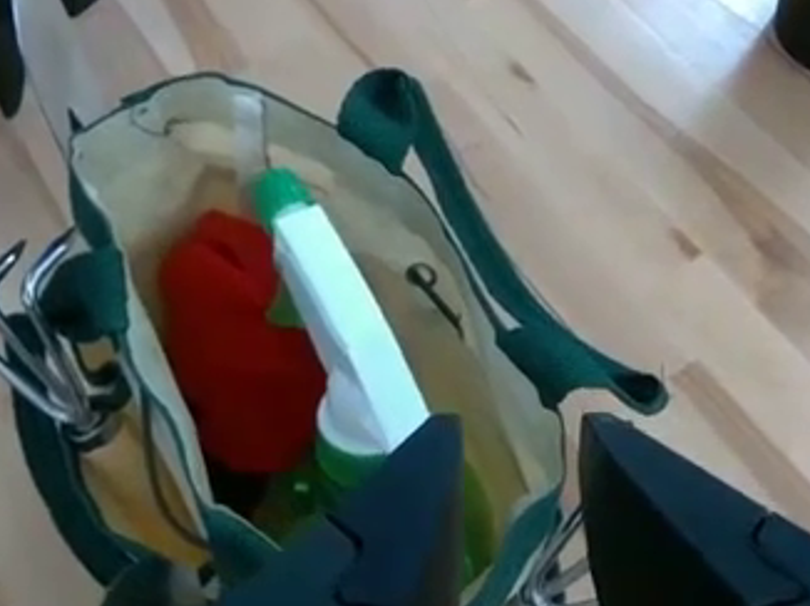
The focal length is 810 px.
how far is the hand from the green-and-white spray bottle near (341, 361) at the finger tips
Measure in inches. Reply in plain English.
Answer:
About 4.4in straight-line.
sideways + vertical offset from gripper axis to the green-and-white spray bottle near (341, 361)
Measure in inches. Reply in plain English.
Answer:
Shift 1.7in left and 1.2in down.
